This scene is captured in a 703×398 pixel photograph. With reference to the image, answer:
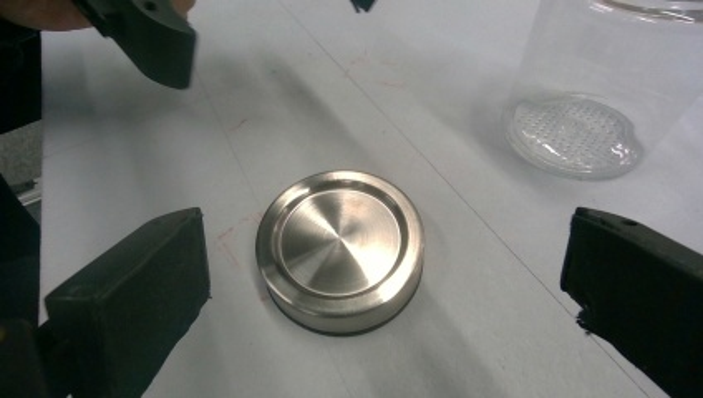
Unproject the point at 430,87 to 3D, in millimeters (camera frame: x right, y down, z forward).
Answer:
(52, -73, 237)

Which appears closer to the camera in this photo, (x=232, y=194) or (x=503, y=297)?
(x=503, y=297)

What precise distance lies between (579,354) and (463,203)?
79 millimetres

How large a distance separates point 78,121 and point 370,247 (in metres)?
0.222

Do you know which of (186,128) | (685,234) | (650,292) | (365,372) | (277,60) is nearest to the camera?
(650,292)

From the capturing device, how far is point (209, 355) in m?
0.145

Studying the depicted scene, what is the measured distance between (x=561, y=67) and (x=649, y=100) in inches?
2.03

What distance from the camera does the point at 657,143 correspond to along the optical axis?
0.195 metres

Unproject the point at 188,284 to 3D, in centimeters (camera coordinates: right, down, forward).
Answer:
(-3.5, 1.9, 7.8)

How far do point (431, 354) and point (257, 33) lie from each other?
0.881 ft

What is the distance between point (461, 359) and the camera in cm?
13.8

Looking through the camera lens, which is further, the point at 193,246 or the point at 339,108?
the point at 339,108

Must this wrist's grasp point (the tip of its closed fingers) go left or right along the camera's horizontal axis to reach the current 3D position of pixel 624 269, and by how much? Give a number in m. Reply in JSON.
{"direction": "right", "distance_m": 0.045}

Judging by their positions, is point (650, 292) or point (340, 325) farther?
point (340, 325)

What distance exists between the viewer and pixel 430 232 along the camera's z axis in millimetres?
172

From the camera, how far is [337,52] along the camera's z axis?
10.56 inches

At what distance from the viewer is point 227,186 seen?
19.8cm

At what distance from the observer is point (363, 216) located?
0.521 feet

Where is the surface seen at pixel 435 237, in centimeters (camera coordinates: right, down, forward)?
(4.0, 1.9, 17.0)

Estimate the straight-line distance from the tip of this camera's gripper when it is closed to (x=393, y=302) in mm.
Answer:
44

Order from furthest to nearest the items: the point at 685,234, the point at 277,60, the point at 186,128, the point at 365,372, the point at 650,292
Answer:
the point at 277,60, the point at 186,128, the point at 685,234, the point at 365,372, the point at 650,292

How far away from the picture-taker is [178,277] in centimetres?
7.4

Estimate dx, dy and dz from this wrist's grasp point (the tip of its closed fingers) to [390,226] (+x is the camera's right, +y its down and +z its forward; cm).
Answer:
(0.8, 0.5, 4.2)

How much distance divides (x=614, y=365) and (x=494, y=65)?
0.190 m

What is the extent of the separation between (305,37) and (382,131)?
0.124 metres

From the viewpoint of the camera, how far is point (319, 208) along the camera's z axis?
0.163 m

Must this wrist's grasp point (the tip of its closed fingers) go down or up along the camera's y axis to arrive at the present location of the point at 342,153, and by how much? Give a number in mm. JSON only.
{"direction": "up", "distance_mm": 32}
